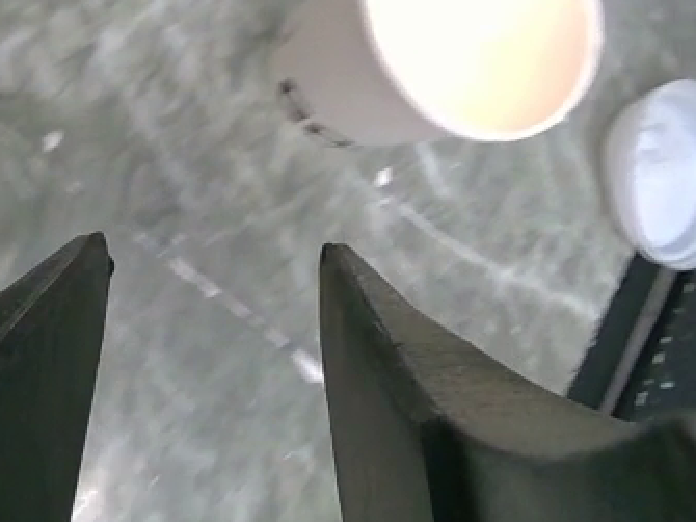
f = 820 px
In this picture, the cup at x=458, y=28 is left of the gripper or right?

For the cup at x=458, y=28, it's right.

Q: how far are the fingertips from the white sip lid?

roughly 351 mm

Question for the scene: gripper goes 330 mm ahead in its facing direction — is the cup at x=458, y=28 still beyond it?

No

